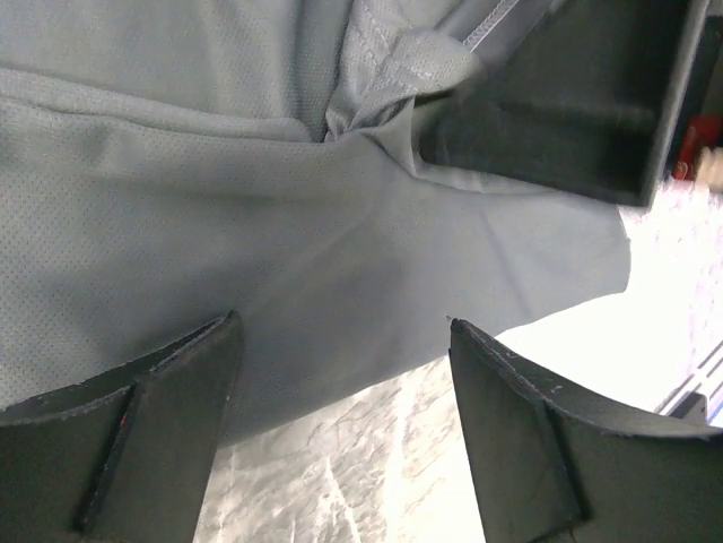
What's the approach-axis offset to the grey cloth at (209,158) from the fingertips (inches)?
1.4 in.

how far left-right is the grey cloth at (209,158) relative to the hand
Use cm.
4.2 cm to the left.

